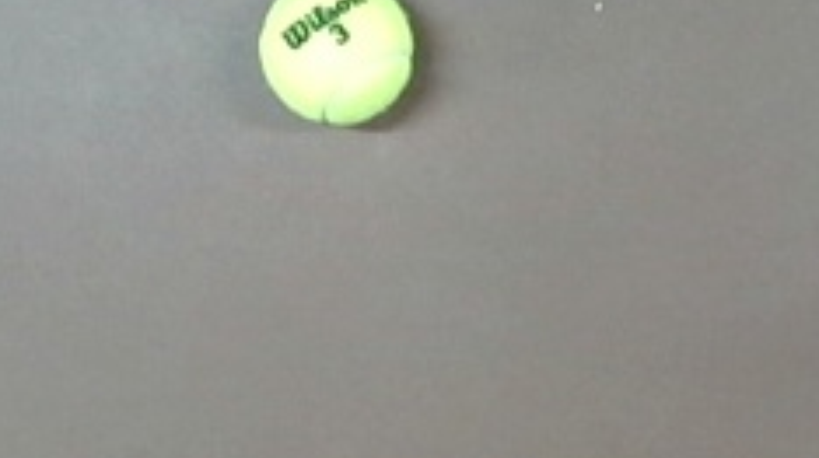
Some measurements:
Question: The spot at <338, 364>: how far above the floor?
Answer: Approx. 0.00 metres

